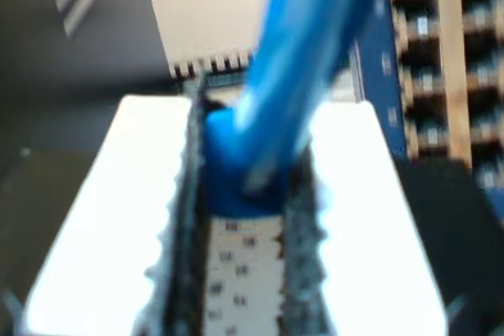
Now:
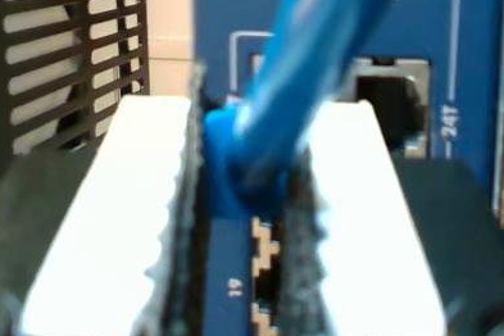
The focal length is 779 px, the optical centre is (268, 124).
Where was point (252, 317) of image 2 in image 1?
[397, 81]
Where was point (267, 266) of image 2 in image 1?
[405, 44]
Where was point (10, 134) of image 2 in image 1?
out of view
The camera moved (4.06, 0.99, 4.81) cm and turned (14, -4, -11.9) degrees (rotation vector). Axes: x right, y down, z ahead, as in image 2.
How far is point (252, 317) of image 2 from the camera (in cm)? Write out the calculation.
Same point in image 1: (397, 81)
Lens distortion: small
Corrected for the turn = (397, 81) rotated by (-14, 4, 11.9) degrees = (443, 307)
Disparity in x = 443 - 252 = 191 px
Pixels from centre = 443 - 268 = 175 px
Depth = (focal length × move right - pixels from centre × move ahead) / disparity = (779 × 4.06 - 175 × 4.81) / 191 = (3162.74 - 841.75) / 191 = 2320.99 / 191 = 12.2 cm
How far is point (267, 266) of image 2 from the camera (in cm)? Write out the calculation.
Same point in image 1: (405, 44)
Lens distortion: small
Corrected for the turn = (405, 44) rotated by (-14, 4, 11.9) degrees = (457, 271)
Disparity in x = 457 - 267 = 190 px
Pixels from centre = 457 - 268 = 189 px
Depth = (focal length × move right - pixels from centre × move ahead) / disparity = (779 × 4.06 - 189 × 4.81) / 190 = (3162.74 - 909.09) / 190 = 2253.65 / 190 = 11.9 cm
